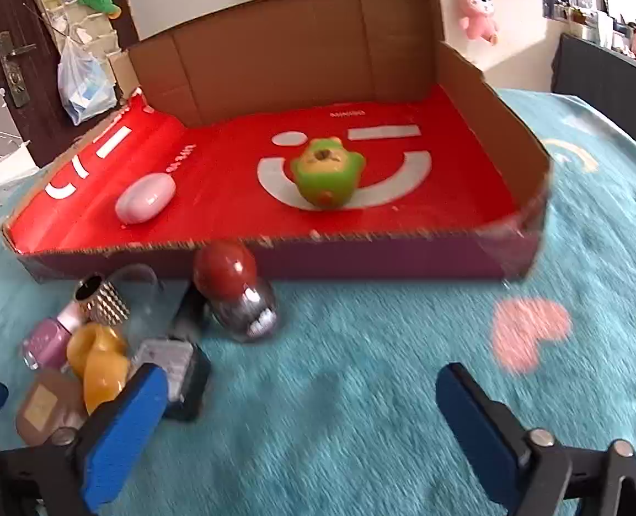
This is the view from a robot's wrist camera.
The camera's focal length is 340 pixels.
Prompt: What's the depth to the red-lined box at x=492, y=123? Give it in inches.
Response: 6.6 in

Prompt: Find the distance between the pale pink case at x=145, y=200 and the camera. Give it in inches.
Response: 9.1 in

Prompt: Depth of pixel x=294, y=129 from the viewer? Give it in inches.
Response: 12.8 in

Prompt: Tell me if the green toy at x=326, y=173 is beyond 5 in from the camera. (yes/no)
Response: Yes

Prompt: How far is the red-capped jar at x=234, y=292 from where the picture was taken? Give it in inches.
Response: 5.1 in

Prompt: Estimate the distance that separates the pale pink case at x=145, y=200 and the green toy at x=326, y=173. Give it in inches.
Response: 5.5 in

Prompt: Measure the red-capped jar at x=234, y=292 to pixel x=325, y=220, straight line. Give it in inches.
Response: 3.8 in

